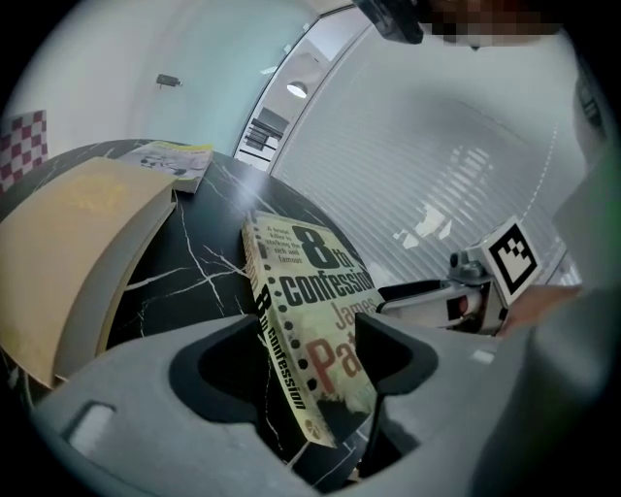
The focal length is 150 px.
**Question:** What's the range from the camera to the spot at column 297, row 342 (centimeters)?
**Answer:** ~9.6 cm.

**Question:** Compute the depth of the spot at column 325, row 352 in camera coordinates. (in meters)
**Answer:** ~0.100 m.

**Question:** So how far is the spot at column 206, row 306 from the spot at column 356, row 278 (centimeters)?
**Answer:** ~18.7 cm.

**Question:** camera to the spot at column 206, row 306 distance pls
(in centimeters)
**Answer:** ~10.5 cm.

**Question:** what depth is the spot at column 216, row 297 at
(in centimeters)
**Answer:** ~11.7 cm.

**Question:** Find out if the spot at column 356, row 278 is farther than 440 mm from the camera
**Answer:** No.

